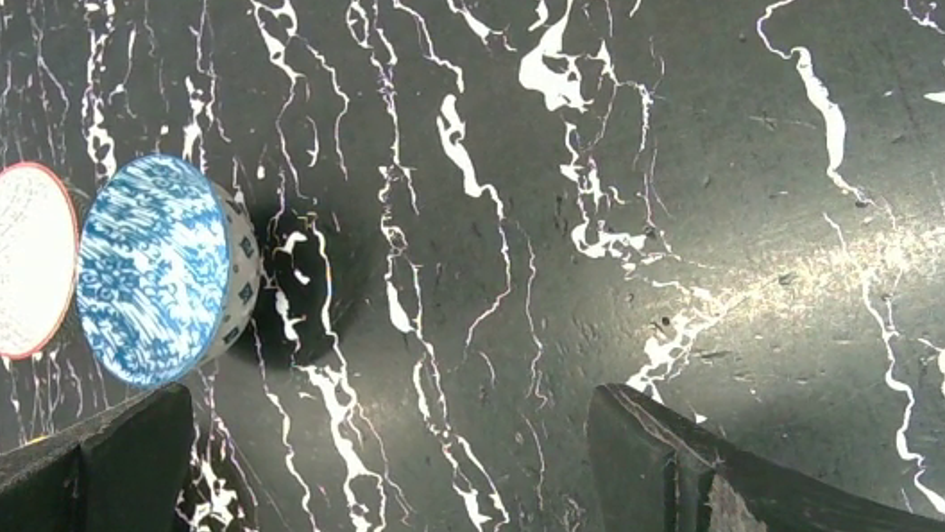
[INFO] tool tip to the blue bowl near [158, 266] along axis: 20cm
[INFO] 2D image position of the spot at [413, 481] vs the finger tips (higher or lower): lower
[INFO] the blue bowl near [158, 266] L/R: left
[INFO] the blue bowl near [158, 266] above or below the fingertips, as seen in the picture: above
